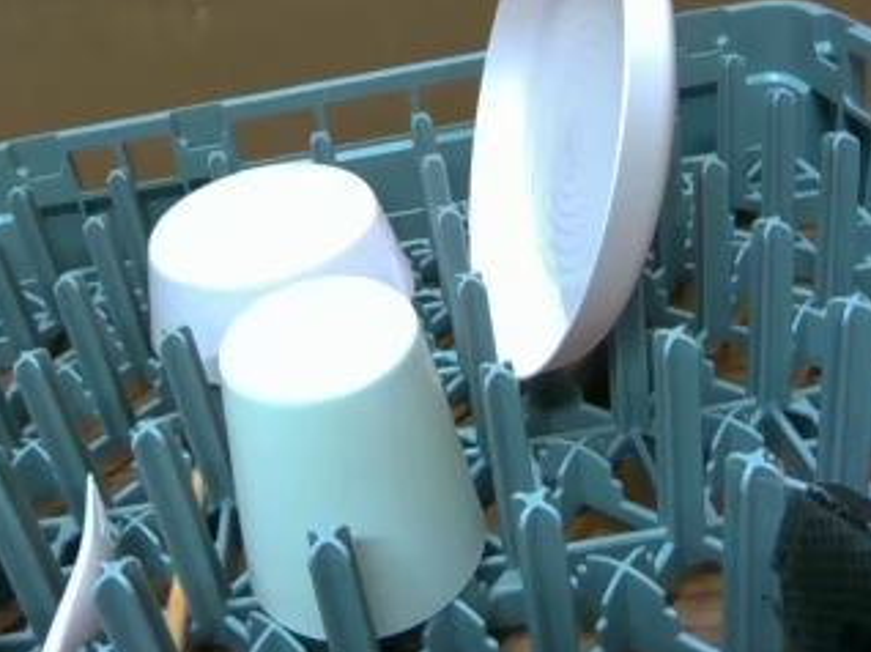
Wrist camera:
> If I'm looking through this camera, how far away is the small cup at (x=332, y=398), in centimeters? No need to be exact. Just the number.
23
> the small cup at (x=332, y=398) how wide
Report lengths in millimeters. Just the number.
65
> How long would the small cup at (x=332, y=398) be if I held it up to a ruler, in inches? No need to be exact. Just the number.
4
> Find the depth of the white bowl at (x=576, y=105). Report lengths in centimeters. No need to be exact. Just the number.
35
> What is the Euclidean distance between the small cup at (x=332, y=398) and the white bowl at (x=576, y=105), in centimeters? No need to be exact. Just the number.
18
